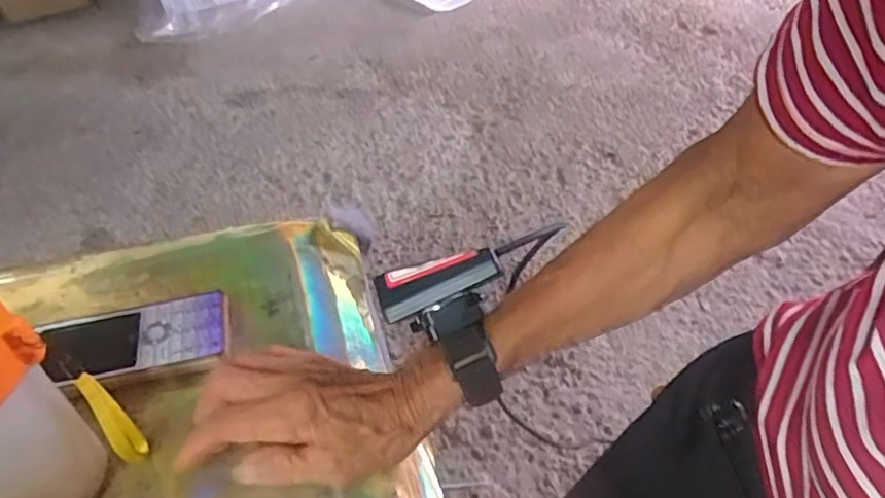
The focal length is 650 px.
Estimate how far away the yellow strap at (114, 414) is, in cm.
33.5
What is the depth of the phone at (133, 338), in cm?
41.0
